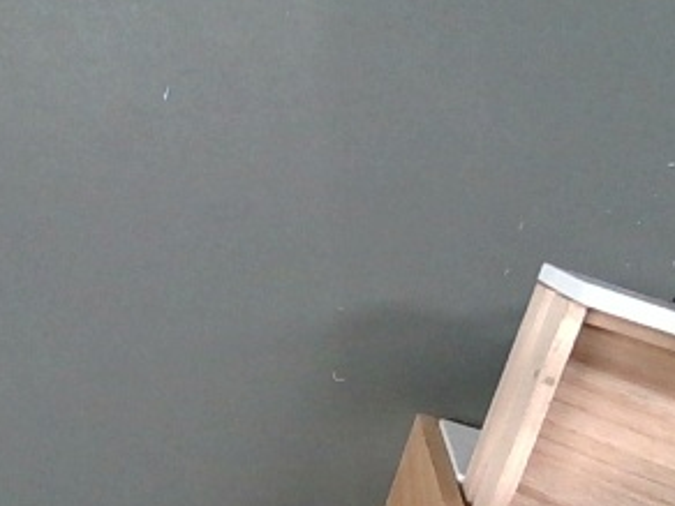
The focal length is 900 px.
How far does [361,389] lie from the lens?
1.879 ft

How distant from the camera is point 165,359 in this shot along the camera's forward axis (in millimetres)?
571

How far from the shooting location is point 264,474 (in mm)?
579

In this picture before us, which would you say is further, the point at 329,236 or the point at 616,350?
the point at 329,236

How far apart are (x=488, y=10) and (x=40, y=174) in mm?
287

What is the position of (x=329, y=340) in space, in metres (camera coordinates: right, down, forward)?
(-0.005, 0.057, 0.569)

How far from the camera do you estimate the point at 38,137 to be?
0.555 m

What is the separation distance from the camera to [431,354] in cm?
57.0

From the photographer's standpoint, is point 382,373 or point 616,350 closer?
point 616,350

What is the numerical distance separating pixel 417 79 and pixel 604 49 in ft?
0.359

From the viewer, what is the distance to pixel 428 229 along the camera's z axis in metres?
0.562

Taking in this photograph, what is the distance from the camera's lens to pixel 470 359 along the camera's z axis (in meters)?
0.570

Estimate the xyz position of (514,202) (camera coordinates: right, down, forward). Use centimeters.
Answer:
(10.7, -2.9, 56.0)

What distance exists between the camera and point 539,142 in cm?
55.6

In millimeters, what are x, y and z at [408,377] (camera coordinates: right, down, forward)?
(45, 80, 572)

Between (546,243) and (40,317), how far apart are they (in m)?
0.322

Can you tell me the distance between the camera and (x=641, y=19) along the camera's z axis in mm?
549

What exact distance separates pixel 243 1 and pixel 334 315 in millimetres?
195

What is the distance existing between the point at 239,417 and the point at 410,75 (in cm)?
23.7

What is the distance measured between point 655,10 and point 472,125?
12.1cm

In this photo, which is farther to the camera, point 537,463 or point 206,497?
point 206,497
